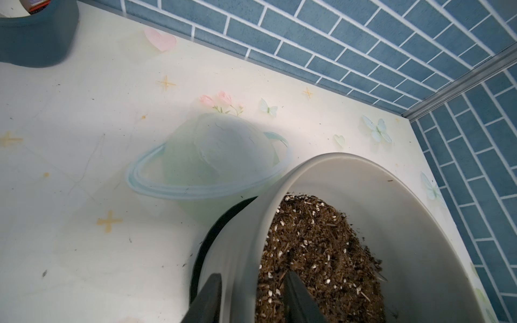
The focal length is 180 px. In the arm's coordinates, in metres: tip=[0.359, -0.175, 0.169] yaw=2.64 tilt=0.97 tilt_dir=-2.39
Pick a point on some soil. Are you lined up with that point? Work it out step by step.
Soil: pixel (313, 246)
Spot straight below the gripper: (200, 268)
Offset right in the picture ≈ 0.089 m
Offset up in the picture ≈ 0.019 m
Picture right, in the arm's axes = (cos(yaw), sin(yaw)) = (cos(2.64), sin(2.64)) = (-0.877, 0.481)
Picture up, in the arm's axes = (-sin(yaw), cos(yaw)) = (-0.481, -0.877)
Move = offset right × picture right + offset up × picture up = 0.089 × (-0.877, 0.481) + 0.019 × (-0.481, -0.877) = (-0.087, 0.026) m
Target = tip + move = (0.359, -0.175) + (-0.087, 0.026) = (0.272, -0.149) m
Distance to move = √((-0.087)² + 0.026²) = 0.091 m
Lined up (within 0.02 m)? 0.091 ≥ 0.02, so no
